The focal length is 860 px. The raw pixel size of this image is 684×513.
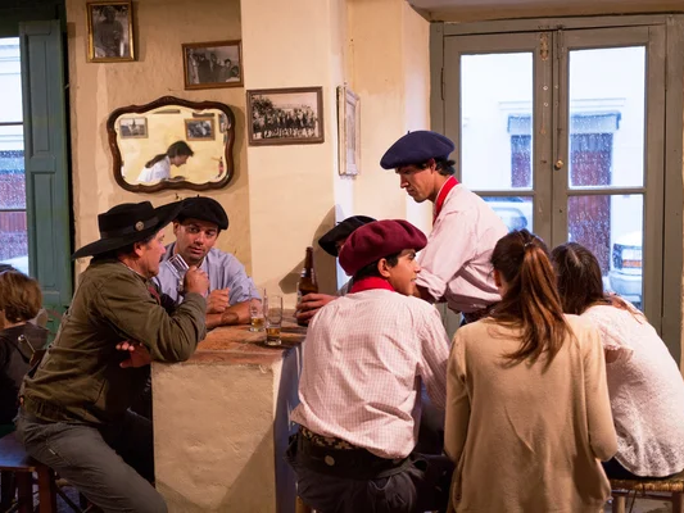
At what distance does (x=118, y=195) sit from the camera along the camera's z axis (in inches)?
185

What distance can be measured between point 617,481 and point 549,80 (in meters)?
2.49

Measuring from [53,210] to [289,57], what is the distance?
1.74 meters

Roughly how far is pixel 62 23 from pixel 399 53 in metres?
1.90

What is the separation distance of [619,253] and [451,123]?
116 cm

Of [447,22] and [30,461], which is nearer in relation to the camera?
[30,461]

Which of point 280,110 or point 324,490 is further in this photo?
point 280,110

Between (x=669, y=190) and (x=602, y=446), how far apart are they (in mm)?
2650

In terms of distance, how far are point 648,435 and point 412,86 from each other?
7.71 ft

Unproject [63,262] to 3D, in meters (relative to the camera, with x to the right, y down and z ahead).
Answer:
(-1.56, 0.03, 4.79)

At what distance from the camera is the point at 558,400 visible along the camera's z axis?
225 cm

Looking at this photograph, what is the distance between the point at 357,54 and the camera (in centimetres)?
439

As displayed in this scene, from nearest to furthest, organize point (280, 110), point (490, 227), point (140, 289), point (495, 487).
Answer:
point (495, 487) → point (140, 289) → point (490, 227) → point (280, 110)

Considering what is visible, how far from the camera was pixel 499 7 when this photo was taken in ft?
15.0

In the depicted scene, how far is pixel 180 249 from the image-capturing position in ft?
12.2

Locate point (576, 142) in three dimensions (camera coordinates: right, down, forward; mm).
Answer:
(1265, -612, 4626)

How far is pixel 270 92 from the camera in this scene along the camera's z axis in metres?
3.97

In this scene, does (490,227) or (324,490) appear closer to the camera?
(324,490)

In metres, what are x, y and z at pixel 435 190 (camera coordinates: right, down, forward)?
(0.37, -0.26, 3.37)

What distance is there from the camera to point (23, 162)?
4880 millimetres

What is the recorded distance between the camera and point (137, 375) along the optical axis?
2943mm

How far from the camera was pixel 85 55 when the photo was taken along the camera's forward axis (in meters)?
4.68

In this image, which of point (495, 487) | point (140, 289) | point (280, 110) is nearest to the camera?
point (495, 487)
